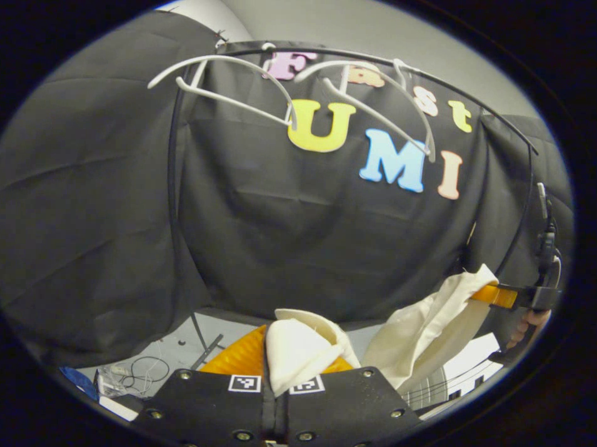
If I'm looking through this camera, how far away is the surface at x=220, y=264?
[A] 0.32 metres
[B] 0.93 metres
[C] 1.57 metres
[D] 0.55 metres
B
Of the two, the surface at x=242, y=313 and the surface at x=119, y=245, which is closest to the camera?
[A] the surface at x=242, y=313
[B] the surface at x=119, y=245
B
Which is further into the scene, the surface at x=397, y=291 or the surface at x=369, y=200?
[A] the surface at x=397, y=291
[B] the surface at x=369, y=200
A
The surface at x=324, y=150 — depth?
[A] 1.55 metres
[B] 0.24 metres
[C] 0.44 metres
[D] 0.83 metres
D
